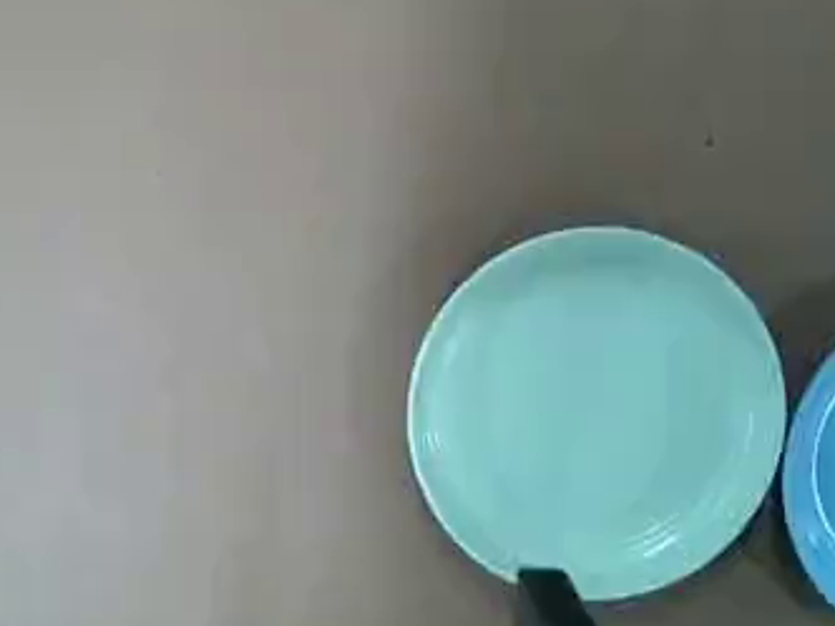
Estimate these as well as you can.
Input: gap between jaw tips and the green IKEA plate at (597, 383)? Use centimeters. Spell it out.
Output: Forty-two centimetres
